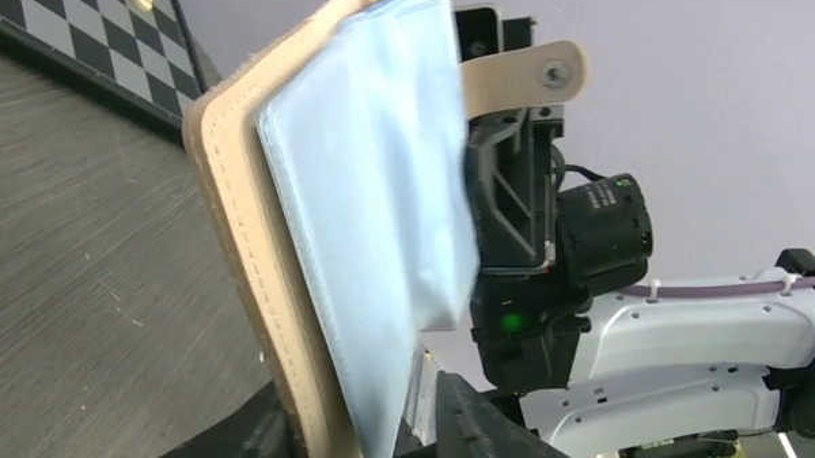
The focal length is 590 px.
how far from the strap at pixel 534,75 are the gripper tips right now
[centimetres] I estimate 13.9cm.
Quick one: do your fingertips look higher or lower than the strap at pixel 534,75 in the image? In the image, the fingertips appear lower than the strap at pixel 534,75.
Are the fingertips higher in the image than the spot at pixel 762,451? Yes.
